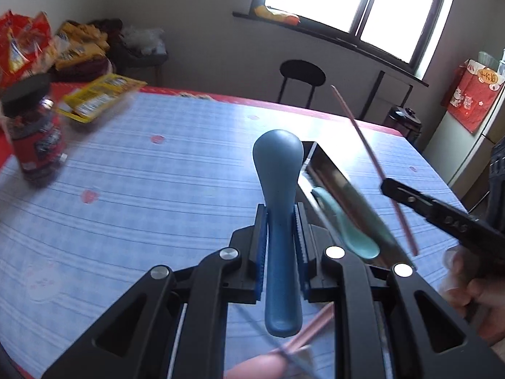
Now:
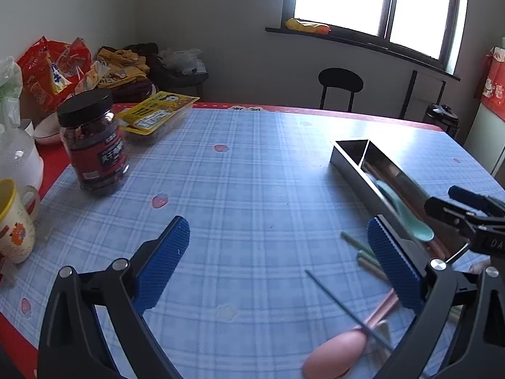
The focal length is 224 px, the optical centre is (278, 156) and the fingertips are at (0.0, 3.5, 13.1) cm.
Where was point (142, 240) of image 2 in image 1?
[70, 236]
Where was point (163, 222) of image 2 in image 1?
[91, 219]
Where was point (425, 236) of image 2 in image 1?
[367, 252]
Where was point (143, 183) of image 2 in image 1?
[78, 174]
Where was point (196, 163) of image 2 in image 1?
[131, 155]
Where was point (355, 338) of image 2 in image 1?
[273, 362]
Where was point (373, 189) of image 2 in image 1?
[307, 197]
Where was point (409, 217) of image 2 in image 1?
[351, 231]
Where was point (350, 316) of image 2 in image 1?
[266, 338]
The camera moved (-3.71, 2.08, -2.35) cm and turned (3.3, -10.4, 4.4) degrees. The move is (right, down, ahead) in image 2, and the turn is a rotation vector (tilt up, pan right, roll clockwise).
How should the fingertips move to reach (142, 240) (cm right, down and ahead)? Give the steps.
In image 1: (70, 236)
Lens distortion: too large to triangulate
Estimated depth: about 21.8 cm
Right of the camera: about -16.3 cm
Down from the camera: about 10.0 cm
Offset = (right, down, depth) - fingertips = (-16.3, 10.0, 21.8) - (0.0, 3.5, 13.1) = (-16.3, 6.5, 8.7) cm
Between the fingers? no
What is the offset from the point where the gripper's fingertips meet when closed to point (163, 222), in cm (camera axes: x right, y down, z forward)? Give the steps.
In image 1: (91, 219)
Lens distortion: too large to triangulate
Estimated depth: about 24.8 cm
Right of the camera: about -14.6 cm
Down from the camera: about 8.3 cm
Offset = (right, down, depth) - fingertips = (-14.6, 8.3, 24.8) - (0.0, 3.5, 13.1) = (-14.6, 4.8, 11.7) cm
Between the fingers? no
